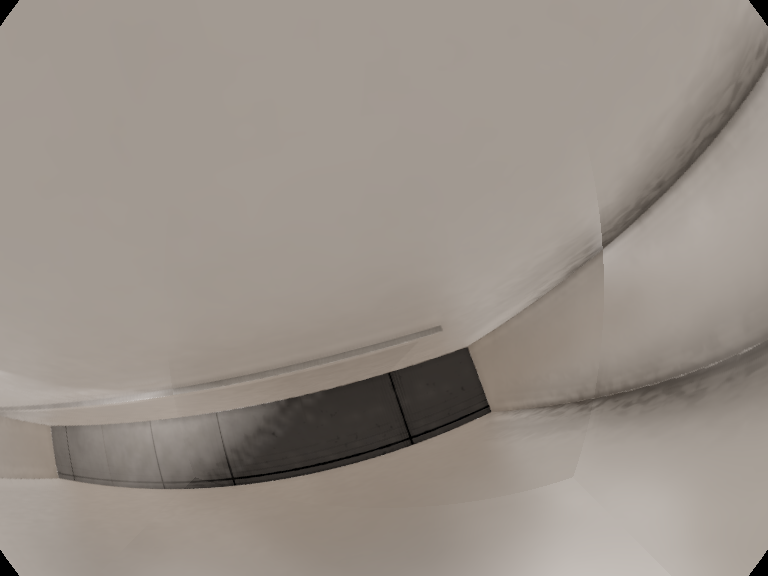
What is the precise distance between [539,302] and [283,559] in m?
1.22

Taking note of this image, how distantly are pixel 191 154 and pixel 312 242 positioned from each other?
150mm

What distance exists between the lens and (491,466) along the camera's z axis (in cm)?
67.4

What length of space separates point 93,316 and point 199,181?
276 mm

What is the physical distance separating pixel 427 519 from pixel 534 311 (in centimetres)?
93.0

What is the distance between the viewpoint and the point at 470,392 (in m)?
1.63

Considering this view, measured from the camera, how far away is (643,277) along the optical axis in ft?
1.86

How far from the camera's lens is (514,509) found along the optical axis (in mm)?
380

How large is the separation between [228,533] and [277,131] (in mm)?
982

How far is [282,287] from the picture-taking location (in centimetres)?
33.0

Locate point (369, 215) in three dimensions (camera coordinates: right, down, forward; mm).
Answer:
(-14, -69, 260)

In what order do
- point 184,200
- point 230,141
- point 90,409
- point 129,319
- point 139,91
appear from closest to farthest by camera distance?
point 139,91 → point 230,141 → point 184,200 → point 129,319 → point 90,409

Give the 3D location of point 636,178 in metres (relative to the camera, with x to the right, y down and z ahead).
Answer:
(0.458, -0.199, 0.333)

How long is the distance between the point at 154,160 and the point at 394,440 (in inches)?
65.05

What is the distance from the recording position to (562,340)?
0.95m

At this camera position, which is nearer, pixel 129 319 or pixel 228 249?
pixel 228 249

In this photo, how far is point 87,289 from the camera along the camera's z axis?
180mm

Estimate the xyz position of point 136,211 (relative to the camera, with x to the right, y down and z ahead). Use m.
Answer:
(-0.187, -0.058, 0.148)

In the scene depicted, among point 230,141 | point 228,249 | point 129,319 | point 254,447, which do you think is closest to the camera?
point 230,141

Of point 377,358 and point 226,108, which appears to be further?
point 377,358

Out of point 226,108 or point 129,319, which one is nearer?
point 226,108

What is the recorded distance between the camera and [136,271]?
0.20 metres

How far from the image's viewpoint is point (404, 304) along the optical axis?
21.11 inches
